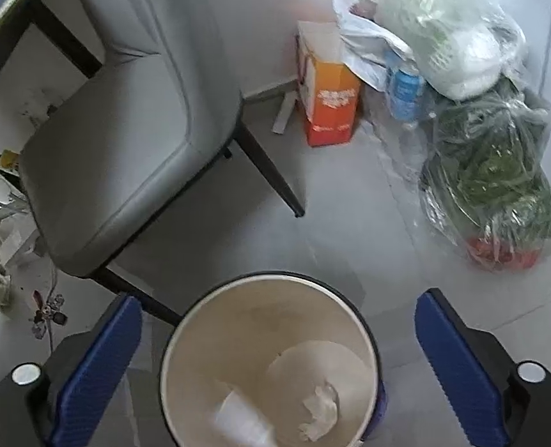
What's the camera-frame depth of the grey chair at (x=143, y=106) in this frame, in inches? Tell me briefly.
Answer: Maybe 24.9 inches.
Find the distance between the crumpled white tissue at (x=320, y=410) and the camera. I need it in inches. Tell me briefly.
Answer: It's roughly 21.0 inches from the lens.
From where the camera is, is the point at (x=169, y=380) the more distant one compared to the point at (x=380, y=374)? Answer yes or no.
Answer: Yes
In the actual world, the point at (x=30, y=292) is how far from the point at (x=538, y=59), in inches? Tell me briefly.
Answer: The distance is about 58.7 inches.
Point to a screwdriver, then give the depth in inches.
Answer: This photo doesn't show any screwdriver.
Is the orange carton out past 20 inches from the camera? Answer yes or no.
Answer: Yes
